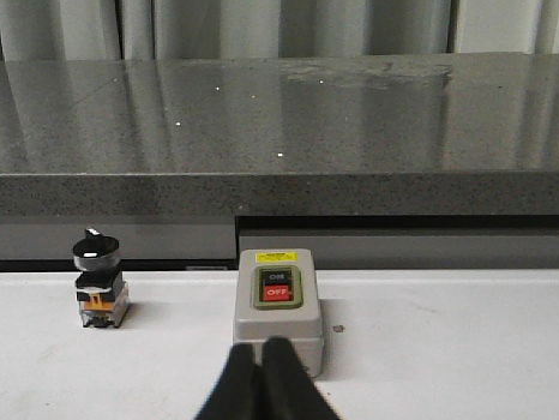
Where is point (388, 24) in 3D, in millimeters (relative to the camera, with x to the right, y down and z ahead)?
(195, -334, 1091)

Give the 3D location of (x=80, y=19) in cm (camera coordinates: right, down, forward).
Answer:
(-35.2, -33.7, 105.0)

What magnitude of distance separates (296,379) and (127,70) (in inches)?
37.20

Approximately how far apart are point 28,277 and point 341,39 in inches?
30.72

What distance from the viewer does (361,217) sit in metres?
0.531

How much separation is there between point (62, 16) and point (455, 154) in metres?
0.809

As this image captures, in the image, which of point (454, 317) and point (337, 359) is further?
point (454, 317)

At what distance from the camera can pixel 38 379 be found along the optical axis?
398 mm

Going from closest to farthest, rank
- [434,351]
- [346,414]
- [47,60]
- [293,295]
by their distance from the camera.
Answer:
[346,414] < [293,295] < [434,351] < [47,60]

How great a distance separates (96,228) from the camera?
0.523 metres

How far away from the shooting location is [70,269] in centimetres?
54.3

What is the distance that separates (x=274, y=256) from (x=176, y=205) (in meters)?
0.108

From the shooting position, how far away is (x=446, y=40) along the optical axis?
1085mm

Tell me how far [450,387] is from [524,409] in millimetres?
45

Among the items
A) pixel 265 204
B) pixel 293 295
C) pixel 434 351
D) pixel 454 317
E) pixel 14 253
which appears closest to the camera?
pixel 293 295

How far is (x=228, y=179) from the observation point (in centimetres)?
49.8

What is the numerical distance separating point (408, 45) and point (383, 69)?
0.611 feet

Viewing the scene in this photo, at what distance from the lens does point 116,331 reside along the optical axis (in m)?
0.451

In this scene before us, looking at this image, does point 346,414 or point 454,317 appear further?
point 454,317

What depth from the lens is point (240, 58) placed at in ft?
3.649

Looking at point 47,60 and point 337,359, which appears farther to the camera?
point 47,60

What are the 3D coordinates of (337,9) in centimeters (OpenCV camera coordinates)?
(10.6, -36.8, 110.4)

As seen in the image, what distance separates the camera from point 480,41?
106.7 centimetres
